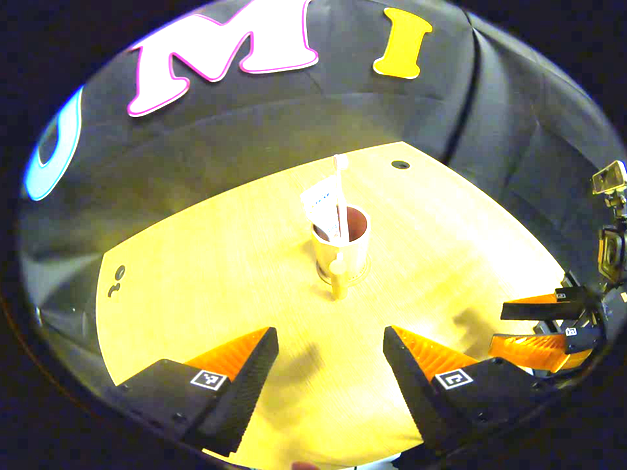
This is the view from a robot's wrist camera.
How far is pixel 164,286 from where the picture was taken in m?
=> 0.347
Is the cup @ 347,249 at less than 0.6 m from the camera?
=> yes
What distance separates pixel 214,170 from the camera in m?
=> 0.431
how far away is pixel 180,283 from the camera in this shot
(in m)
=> 0.349
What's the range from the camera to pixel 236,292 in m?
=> 0.327
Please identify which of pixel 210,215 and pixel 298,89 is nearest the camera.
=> pixel 298,89
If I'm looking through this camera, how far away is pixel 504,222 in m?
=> 0.357
